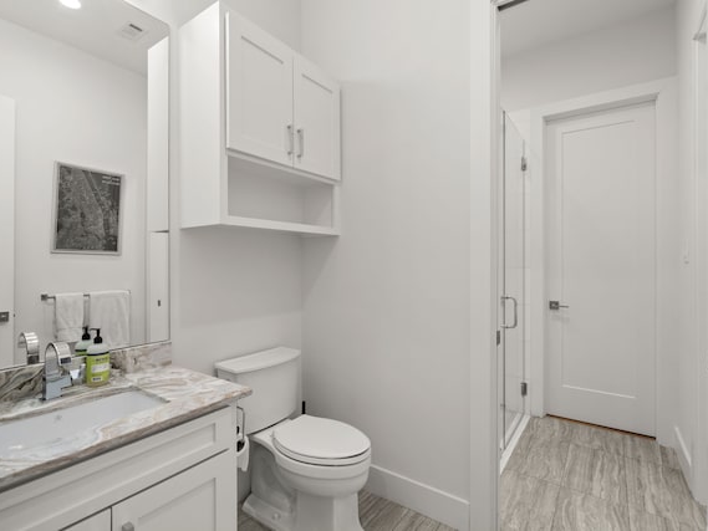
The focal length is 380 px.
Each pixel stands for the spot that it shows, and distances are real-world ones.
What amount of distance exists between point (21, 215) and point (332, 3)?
6.15 ft

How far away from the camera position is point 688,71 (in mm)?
1919

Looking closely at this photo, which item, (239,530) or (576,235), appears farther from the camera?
(576,235)

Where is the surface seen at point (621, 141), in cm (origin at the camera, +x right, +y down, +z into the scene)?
(188, -88, 269)

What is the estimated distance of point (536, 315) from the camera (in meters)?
2.91

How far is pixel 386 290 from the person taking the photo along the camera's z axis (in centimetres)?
193

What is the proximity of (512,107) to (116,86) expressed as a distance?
2.75 m

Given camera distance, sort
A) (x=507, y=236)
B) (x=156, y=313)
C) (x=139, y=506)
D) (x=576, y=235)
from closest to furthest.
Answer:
1. (x=139, y=506)
2. (x=156, y=313)
3. (x=507, y=236)
4. (x=576, y=235)

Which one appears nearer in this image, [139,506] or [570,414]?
[139,506]

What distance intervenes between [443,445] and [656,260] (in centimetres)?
196

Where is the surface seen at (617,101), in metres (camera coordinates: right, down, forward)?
(1.79, -1.11, 2.59)

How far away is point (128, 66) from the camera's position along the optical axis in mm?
1461

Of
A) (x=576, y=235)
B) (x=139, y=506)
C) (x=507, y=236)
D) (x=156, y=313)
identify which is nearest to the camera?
(x=139, y=506)

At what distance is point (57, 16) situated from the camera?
4.20ft

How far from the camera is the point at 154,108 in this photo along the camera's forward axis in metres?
1.54

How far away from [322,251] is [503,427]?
5.09 feet

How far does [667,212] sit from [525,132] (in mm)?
1095

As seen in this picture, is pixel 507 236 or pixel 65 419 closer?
pixel 65 419

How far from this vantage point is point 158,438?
1.03 meters

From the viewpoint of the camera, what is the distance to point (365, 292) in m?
2.00

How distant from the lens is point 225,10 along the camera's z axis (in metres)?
1.47

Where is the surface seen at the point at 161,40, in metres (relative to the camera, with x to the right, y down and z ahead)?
(-0.79, -0.93, 1.55)

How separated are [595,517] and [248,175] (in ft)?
7.63
